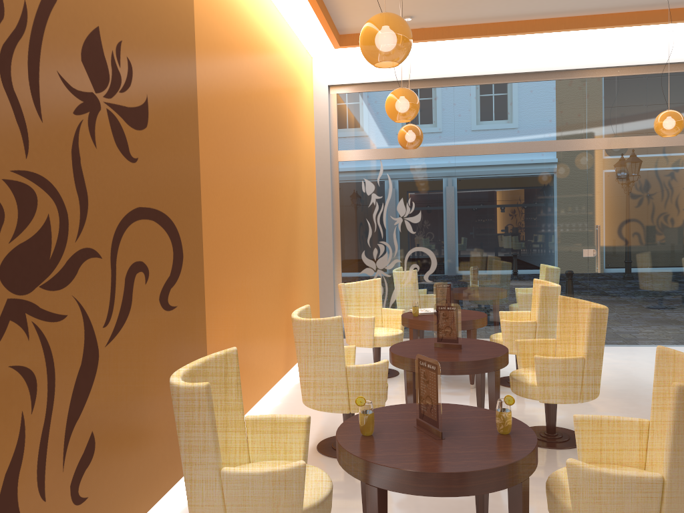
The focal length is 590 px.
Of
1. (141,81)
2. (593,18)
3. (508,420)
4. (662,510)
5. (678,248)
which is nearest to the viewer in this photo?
(662,510)

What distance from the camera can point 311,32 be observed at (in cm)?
687

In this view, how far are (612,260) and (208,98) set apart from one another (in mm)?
5613

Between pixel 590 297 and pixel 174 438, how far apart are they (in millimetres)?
5830

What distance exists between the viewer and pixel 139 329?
3122mm

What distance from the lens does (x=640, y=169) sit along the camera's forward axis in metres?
7.39

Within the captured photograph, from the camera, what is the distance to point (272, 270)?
18.8 feet

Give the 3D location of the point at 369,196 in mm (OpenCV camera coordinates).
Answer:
(371, -800, 7924)

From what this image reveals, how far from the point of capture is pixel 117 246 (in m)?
2.93

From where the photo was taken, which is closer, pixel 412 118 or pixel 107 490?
pixel 107 490

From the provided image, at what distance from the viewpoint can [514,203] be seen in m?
7.64

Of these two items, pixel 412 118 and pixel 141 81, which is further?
pixel 412 118

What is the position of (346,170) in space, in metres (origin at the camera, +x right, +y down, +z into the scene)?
(0.06, -1.15, 7.96)

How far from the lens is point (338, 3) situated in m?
6.32

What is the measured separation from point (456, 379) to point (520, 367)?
157 centimetres

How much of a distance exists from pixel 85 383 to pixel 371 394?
1948 mm

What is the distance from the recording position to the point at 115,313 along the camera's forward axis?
9.48 feet

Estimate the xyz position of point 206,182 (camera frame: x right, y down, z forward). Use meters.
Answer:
(-0.94, -0.51, 4.09)

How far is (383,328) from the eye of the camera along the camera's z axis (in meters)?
6.65

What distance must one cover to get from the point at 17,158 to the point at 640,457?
292 centimetres

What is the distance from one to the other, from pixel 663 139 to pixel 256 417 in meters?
6.62

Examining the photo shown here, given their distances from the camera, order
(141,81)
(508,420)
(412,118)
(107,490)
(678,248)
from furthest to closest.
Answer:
(678,248)
(412,118)
(141,81)
(107,490)
(508,420)

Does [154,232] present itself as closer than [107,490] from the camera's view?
No
